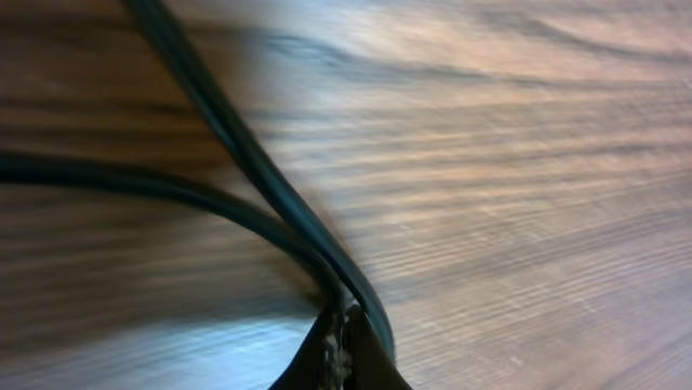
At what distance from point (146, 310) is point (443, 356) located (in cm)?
10.2

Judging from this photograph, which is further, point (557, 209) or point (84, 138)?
point (557, 209)

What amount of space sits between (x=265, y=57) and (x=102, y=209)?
4.4 cm

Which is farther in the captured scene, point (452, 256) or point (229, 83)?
point (452, 256)

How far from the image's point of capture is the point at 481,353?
139 mm

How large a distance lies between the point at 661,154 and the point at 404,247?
0.115 metres

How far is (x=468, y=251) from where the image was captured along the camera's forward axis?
0.372 ft

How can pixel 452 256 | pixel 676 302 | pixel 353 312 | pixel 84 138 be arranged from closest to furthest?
pixel 84 138
pixel 353 312
pixel 452 256
pixel 676 302

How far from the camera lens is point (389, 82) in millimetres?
82

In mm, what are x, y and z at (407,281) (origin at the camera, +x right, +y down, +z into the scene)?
(18, 26, 108)

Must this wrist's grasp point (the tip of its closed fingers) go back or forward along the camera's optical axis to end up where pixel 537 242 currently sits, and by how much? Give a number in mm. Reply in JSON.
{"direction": "forward", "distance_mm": 30}

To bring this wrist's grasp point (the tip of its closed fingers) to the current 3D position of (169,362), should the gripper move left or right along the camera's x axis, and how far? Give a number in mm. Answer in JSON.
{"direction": "left", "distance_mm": 44}

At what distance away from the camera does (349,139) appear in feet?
0.273

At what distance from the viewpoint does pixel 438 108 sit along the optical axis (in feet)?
0.293

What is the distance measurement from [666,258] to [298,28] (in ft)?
0.670

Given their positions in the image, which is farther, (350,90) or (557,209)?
(557,209)

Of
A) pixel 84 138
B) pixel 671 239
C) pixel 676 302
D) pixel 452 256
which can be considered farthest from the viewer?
pixel 676 302

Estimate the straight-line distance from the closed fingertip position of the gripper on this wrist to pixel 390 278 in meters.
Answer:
0.019

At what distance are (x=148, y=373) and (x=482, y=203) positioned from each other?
102mm

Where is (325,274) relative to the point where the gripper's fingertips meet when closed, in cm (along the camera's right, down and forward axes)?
(-0.5, -1.2, 0.0)

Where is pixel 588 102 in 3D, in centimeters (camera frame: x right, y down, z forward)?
(7.6, -2.9, 10.9)

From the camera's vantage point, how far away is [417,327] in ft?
0.388

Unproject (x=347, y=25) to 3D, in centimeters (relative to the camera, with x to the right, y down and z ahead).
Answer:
(0.0, -3.6, 7.3)

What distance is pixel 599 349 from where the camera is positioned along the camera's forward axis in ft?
0.591

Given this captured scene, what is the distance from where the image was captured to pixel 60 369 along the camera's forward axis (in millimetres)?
77

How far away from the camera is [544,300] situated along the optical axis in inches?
5.59

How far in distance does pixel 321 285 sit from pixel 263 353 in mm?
25
